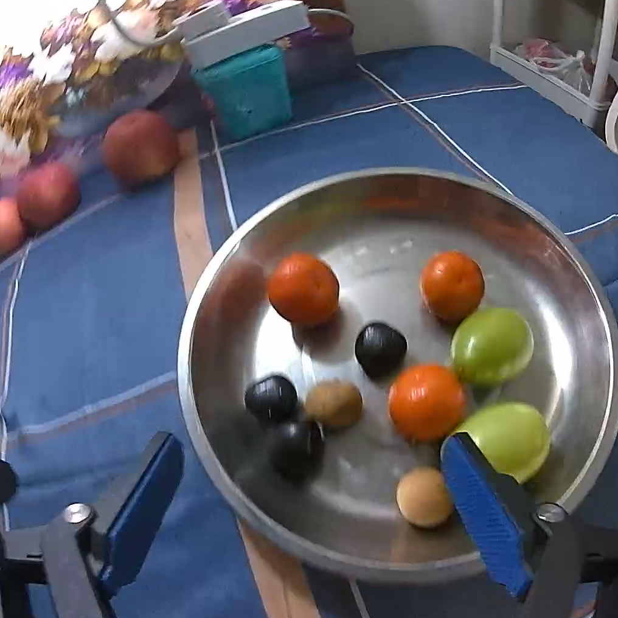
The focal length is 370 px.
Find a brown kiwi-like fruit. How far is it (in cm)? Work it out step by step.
Location: (334, 402)
Opposite edges: (310, 389), (360, 418)
Apparent size = √((360 - 310)² + (418 - 389)²) = 58 px
Actual size ≈ 2.8 cm
Distance = focal length · actual size / apparent size = 370 · 2.8 / 58 = 17.9 cm
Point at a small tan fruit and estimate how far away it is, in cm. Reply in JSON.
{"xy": [424, 497], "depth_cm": 14.6}
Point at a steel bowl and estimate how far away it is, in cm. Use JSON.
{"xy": [372, 186], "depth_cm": 22.8}
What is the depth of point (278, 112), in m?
0.323
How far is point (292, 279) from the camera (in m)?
0.195
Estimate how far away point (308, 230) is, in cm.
23.4
